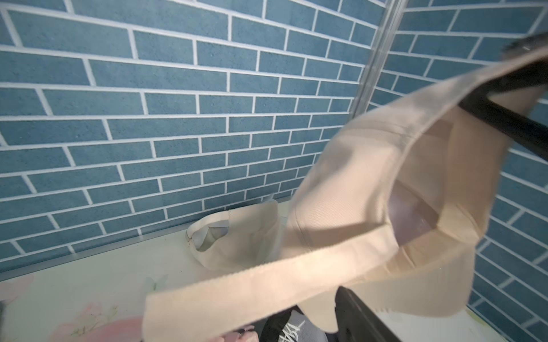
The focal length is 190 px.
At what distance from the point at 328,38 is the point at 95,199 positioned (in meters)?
0.60

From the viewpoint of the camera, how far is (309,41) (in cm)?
43.5

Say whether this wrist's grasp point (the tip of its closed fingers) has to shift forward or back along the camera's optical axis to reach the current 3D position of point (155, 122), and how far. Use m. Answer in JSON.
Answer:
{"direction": "forward", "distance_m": 0.261}

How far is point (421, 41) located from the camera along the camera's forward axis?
462 mm

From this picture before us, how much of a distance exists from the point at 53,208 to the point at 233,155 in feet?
1.14

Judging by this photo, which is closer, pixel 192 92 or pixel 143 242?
pixel 192 92

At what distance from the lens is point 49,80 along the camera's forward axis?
0.26m

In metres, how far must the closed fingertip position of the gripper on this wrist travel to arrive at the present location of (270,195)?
0.56

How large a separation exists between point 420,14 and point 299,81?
1.036ft

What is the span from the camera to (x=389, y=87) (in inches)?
21.02

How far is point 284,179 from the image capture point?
655 millimetres

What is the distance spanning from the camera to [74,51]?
259 millimetres

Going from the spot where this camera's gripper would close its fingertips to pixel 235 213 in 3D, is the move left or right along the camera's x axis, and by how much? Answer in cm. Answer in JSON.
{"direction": "left", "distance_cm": 6.1}

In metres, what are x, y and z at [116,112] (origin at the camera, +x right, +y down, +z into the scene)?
(-0.251, -0.111, 0.318)

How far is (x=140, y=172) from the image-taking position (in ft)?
1.28

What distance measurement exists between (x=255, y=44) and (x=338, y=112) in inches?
13.84

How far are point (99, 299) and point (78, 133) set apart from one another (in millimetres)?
267

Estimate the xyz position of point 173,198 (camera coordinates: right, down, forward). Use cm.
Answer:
(-22.7, 3.5, 46.5)

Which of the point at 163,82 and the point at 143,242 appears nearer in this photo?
the point at 163,82

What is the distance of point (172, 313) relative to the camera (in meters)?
0.07

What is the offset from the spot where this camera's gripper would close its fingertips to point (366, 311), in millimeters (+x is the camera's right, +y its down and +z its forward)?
(38, -5, -22)

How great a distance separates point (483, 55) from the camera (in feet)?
1.27

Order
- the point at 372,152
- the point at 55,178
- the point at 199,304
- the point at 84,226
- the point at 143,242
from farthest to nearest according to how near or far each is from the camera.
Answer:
the point at 143,242 > the point at 84,226 > the point at 55,178 > the point at 372,152 > the point at 199,304

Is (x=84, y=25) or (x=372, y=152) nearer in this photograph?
(x=372, y=152)

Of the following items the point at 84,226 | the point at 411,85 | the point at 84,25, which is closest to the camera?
the point at 84,25

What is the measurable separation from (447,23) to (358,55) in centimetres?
18.0

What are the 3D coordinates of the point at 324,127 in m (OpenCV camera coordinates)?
(0.185, -0.169, 0.622)
